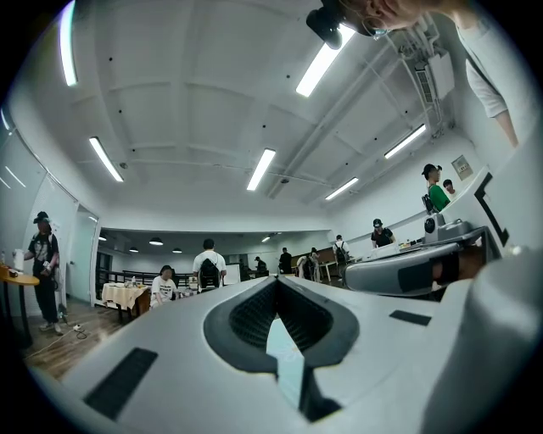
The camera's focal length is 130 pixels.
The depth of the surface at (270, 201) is 4.44 meters.
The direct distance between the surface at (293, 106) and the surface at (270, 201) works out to 2.98 meters.
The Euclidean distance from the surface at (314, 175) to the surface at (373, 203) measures 2.37 meters.
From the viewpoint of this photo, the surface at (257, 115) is 2.07 meters away.
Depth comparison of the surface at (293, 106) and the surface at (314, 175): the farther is the surface at (314, 175).
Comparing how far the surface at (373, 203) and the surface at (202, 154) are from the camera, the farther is the surface at (373, 203).
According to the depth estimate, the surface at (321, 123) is 2.11 meters from the camera.
